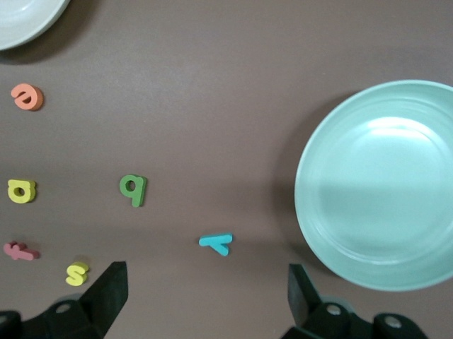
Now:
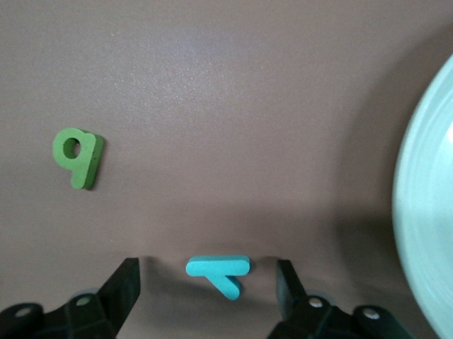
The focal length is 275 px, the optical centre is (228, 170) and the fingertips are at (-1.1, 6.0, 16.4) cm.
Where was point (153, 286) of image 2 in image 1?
[181, 254]
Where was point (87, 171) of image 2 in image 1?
[140, 197]
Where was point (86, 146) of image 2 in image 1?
[138, 184]
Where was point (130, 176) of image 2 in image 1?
[163, 197]
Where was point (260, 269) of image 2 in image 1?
[238, 238]
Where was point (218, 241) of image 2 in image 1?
[214, 226]
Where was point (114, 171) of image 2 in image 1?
[154, 195]
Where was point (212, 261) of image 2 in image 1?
[212, 237]
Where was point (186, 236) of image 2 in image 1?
[197, 225]
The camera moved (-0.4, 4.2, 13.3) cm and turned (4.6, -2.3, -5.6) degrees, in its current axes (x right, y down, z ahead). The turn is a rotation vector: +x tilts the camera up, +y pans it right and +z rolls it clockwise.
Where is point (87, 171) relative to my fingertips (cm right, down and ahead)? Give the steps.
Match in image 1: (140, 197)
Lens distortion: small
Without the rotation = (140, 197) rotated by (-4.6, 2.3, 5.6) degrees = (148, 211)
Shift in x = 148 - 87 = 61 px
Pixels from centre = 148 - 228 = -80 px
Depth = (focal length × move right - pixels from centre × move ahead) / shift = (275 × (-0.4) - (-80) × 13.3) / 61 = (-110 - (-1064)) / 61 = 954 / 61 = 15.6 cm
Right of the camera = (x - centre x) × depth / focal length = (87 - 228) × 15.6 / 275 = -8.0 cm
Down from the camera = (y - centre y) × depth / focal length = (171 - 170) × 15.6 / 275 = 0.1 cm
Offset = (right, down, depth) - fingertips = (-8.0, 0.1, 15.6) - (-1.1, 6.0, 16.4) = (-6.9, -5.9, -0.8) cm
Between the fingers? no
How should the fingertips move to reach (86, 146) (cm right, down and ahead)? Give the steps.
Match in image 1: (138, 184)
Lens distortion: small
Without the rotation = (138, 184) rotated by (-4.6, 2.3, 5.6) degrees = (148, 198)
Shift in x = 148 - 86 = 62 px
Pixels from centre = 148 - 228 = -80 px
Depth = (focal length × move right - pixels from centre × move ahead) / shift = (275 × (-0.4) - (-80) × 13.3) / 62 = (-110 - (-1064)) / 62 = 954 / 62 = 15.4 cm
Right of the camera = (x - centre x) × depth / focal length = (86 - 228) × 15.4 / 275 = -8.0 cm
Down from the camera = (y - centre y) × depth / focal length = (146 - 170) × 15.4 / 275 = -1.3 cm
Offset = (right, down, depth) - fingertips = (-8.0, -1.3, 15.4) - (-1.1, 6.0, 16.4) = (-6.9, -7.3, -1.0) cm
Between the fingers? no
